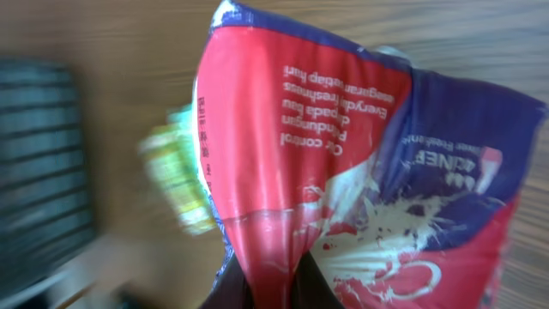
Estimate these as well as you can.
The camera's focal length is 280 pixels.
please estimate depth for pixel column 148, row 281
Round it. approx. 47 centimeters
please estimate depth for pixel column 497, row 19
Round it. approx. 19 centimeters
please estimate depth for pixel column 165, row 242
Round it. approx. 42 centimeters
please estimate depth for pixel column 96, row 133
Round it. approx. 45 centimeters
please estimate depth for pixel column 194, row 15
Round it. approx. 31 centimeters
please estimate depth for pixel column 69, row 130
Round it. approx. 47 centimeters
